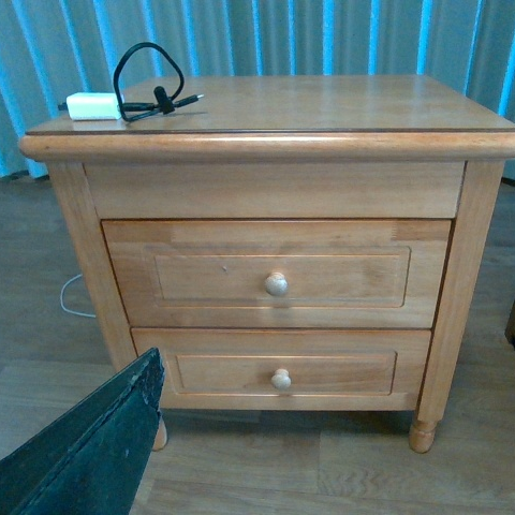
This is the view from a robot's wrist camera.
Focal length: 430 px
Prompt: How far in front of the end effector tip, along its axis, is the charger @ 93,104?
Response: 370 mm

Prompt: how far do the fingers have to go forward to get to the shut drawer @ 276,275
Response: 326 mm

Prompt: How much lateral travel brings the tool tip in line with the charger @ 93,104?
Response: 213 mm to the left

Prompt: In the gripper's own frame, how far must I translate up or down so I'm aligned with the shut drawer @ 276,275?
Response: 179 mm down

